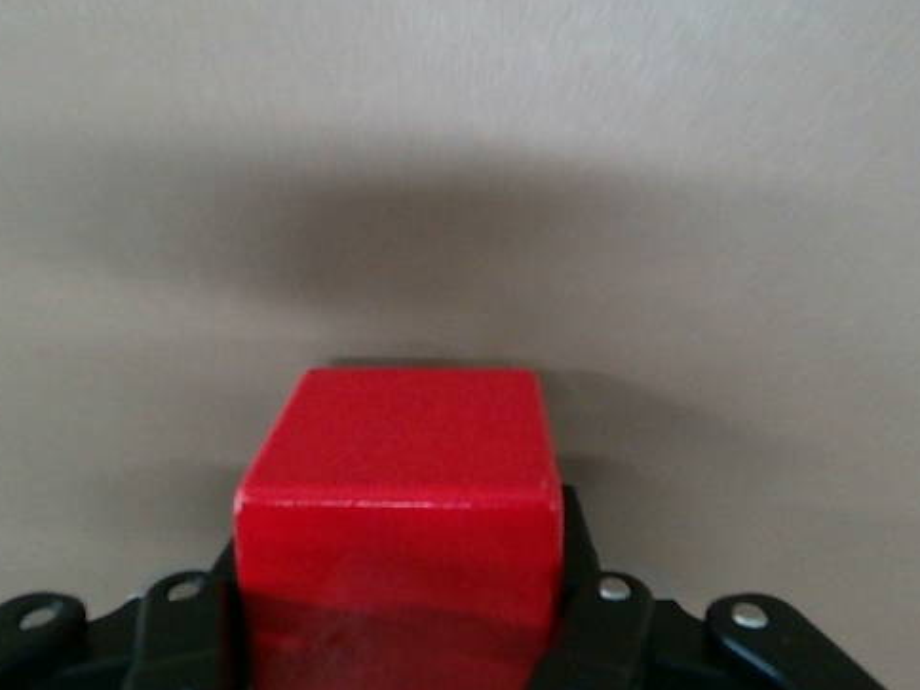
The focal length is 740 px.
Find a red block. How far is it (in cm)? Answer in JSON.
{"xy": [402, 502], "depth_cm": 10.6}
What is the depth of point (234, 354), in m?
0.156
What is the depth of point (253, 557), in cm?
10.7
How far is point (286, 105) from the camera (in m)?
0.144
